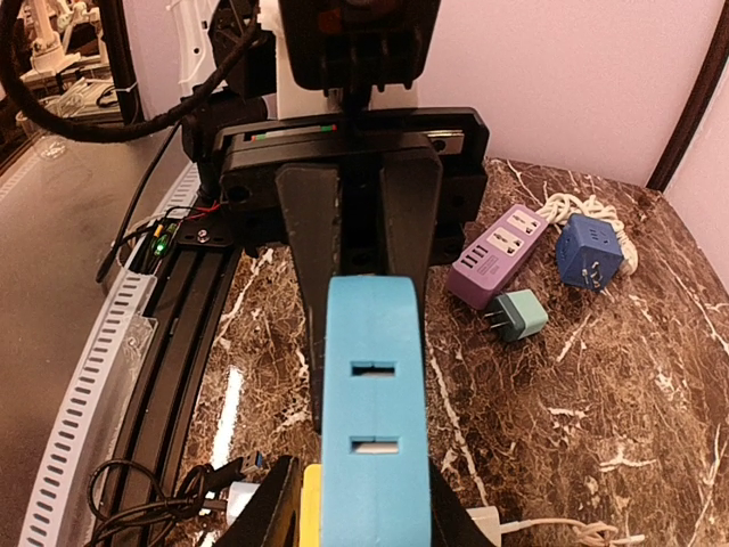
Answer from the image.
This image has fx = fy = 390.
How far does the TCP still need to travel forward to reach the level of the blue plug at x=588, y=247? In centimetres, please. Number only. 27.5
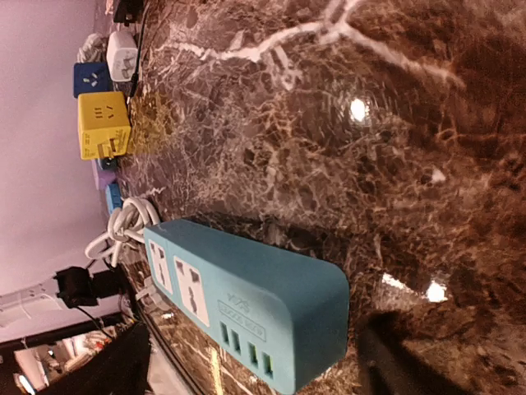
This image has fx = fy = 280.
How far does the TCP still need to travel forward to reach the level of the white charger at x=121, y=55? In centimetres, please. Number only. 21.3
